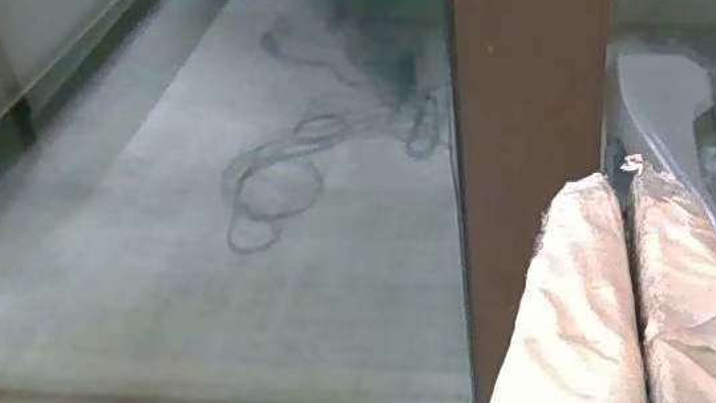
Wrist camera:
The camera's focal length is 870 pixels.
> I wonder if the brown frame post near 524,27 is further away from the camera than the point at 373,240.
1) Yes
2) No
2
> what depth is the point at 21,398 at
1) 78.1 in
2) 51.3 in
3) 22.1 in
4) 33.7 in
4
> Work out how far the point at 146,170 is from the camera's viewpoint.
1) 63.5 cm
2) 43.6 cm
1
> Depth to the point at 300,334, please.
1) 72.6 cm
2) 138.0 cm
1
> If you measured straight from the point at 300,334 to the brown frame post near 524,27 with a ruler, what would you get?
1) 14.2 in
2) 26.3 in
1
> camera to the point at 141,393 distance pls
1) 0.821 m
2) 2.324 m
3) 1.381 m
1
